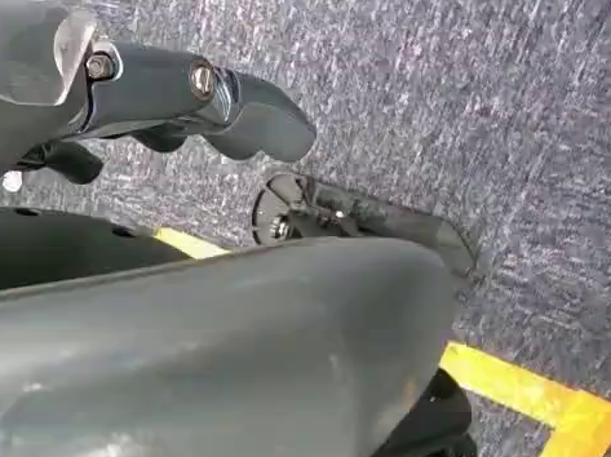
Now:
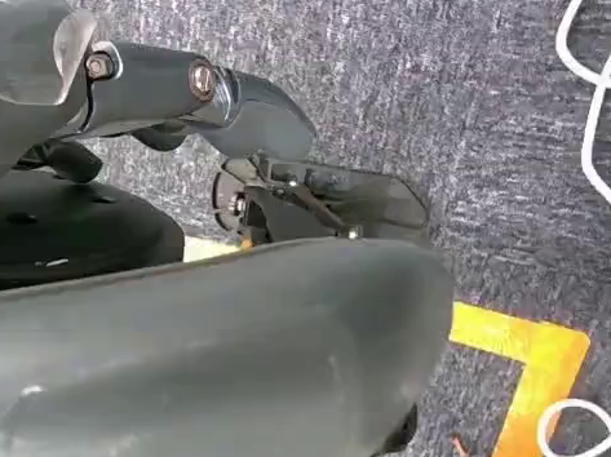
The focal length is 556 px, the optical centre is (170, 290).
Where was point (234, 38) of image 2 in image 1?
[297, 54]
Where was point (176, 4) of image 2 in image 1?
[241, 11]
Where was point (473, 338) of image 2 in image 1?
[502, 395]
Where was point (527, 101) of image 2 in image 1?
[599, 161]
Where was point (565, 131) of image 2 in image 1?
out of view
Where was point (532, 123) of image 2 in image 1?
[601, 185]
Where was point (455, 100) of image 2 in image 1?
[521, 149]
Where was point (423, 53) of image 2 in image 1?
[494, 97]
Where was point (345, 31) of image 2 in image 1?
[415, 63]
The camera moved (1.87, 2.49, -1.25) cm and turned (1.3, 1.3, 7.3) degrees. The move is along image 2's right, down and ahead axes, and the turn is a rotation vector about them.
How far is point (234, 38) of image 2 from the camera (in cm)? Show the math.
Match in image 1: (297, 54)
Lens distortion: small
With the camera's turn undone = (297, 54) rotated by (-1.3, -1.3, -7.3) degrees = (253, 57)
Disparity in x = 253 - 234 = 19 px
Pixels from centre = 253 - 170 = 83 px
Depth = (focal length × move right - pixels from centre × move ahead) / disparity = (556 × 1.87 - 83 × (-1.25)) / 19 = (1039.72 - (-103.75)) / 19 = 1143.47 / 19 = 60.2 cm
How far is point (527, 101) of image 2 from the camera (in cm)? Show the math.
Match in image 1: (599, 161)
Lens distortion: too large to triangulate
Depth by eye ≈ 48.6 cm
